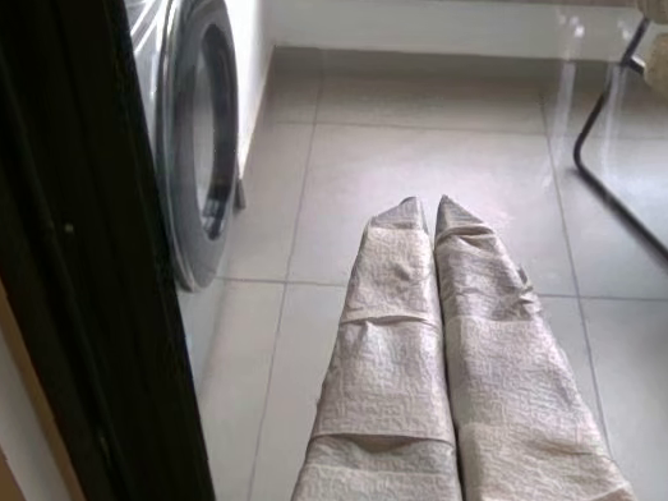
How distant is pixel <335, 13> from pixel <190, 417> (inches)? Just the number.

49.8

Estimate depth: pixel <190, 417>. I need it in inches. Just the number.

34.1

Give me the range from the camera to pixel <242, 231>. I need it in inches. Just the number.

63.6

hey which is further back, pixel <130, 253> or pixel <14, 90>

pixel <130, 253>

Could you estimate how far pixel <100, 131> is from the camera (inches)? Just the number.

25.1

i need the depth for pixel <335, 13>
I need it in inches. Just the number.

75.1

